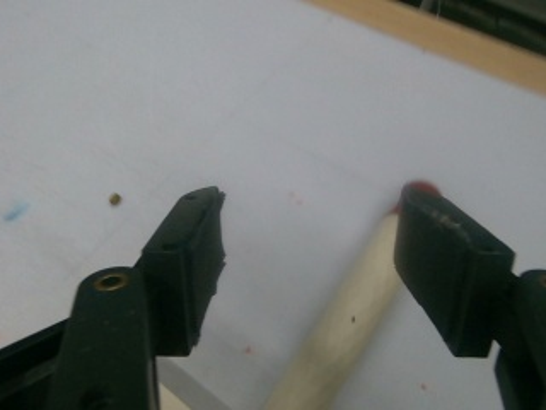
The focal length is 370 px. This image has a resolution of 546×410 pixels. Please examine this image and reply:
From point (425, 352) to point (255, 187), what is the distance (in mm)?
114

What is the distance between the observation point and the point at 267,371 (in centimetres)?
15.0

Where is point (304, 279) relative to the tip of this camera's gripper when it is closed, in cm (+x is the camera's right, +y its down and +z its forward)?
(0.4, 2.8, 6.2)

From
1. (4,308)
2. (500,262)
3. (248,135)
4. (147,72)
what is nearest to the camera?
(500,262)

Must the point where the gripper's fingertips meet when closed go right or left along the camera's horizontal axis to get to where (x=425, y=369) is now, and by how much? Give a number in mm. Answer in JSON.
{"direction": "right", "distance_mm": 54}

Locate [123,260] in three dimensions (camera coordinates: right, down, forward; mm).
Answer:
(-69, 25, 171)

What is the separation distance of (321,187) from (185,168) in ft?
0.249

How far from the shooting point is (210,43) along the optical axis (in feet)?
0.890

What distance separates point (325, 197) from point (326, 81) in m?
0.101

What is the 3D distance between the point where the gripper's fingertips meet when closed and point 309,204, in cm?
8.7

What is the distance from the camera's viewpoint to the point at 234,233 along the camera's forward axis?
18.5 cm

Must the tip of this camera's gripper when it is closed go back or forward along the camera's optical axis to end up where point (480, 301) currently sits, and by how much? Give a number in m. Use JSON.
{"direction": "back", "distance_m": 0.042}

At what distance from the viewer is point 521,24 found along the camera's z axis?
1.364m

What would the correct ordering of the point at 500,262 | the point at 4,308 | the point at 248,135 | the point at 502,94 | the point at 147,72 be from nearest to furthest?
the point at 500,262
the point at 4,308
the point at 248,135
the point at 147,72
the point at 502,94

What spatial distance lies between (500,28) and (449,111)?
59.37 inches

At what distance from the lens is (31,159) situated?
0.652ft

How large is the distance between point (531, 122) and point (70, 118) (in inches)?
11.82

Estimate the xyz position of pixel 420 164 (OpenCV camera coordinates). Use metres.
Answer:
(0.089, -0.024, 0.221)

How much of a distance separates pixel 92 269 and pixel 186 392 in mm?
69

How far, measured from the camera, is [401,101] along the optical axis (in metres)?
0.253

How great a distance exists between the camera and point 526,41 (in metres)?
1.395

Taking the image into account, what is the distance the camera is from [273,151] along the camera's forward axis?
218 millimetres

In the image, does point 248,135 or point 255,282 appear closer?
point 255,282

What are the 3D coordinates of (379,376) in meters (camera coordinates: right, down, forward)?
(0.044, 0.071, 0.153)

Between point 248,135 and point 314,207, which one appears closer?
point 314,207

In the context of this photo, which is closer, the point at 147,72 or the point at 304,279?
the point at 304,279

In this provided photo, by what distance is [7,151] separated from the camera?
20.1 cm
